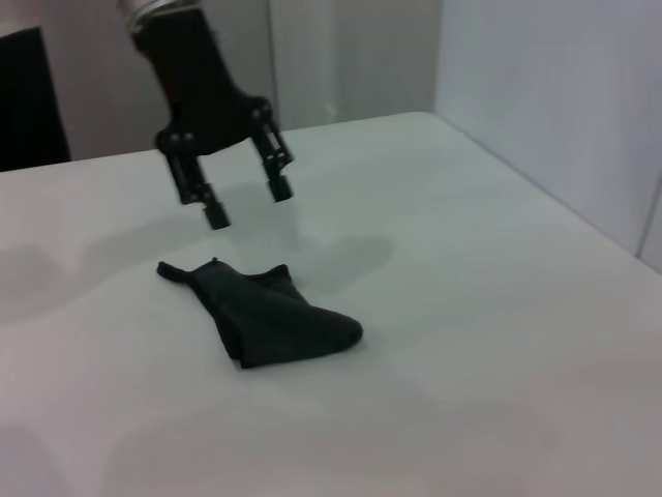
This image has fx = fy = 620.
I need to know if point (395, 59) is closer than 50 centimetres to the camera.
No.
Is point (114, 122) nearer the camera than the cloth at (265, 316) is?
No.
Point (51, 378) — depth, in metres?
Maybe 0.46 metres.
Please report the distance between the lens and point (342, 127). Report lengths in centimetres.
Its depth is about 83 centimetres.
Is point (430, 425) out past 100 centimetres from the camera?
No.
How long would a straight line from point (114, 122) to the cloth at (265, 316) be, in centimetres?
Straight line: 134 centimetres.
